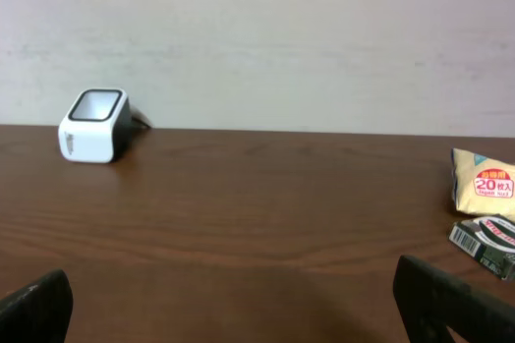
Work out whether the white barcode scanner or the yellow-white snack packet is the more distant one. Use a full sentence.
Of the white barcode scanner and the yellow-white snack packet, the one with the larger depth is the white barcode scanner.
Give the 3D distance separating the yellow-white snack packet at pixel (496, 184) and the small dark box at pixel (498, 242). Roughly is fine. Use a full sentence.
The direct distance between the yellow-white snack packet and the small dark box works out to 9 cm.
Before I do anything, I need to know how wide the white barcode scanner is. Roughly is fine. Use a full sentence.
To fit around the white barcode scanner, the fingers should spread 11 cm.
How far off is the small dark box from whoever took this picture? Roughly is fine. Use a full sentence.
The distance from the camera to the small dark box is 32 cm.
